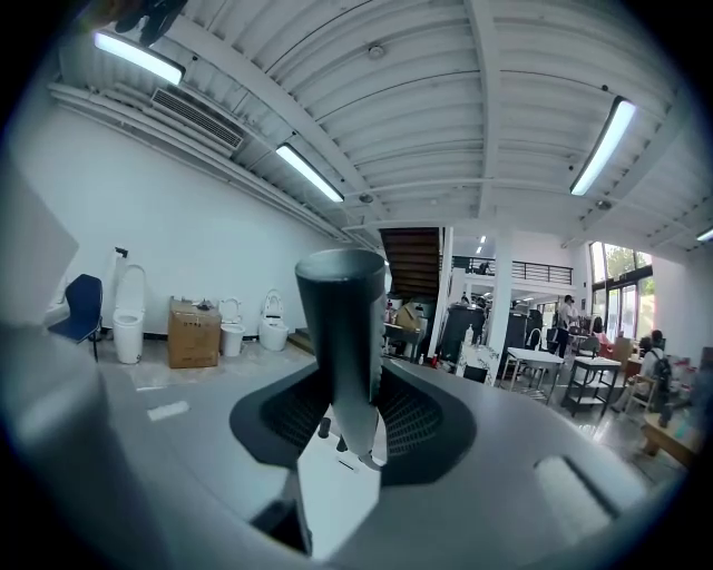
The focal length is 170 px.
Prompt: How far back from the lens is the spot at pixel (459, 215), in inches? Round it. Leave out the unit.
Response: 96

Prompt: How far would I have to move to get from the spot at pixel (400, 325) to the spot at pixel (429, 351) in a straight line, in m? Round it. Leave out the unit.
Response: 0.67

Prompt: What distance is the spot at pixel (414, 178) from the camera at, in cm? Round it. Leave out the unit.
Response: 208

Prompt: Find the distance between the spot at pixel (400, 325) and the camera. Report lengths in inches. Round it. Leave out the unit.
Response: 103

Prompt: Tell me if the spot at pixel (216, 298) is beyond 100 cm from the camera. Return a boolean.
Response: true

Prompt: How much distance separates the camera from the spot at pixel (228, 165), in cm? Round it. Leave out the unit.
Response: 168

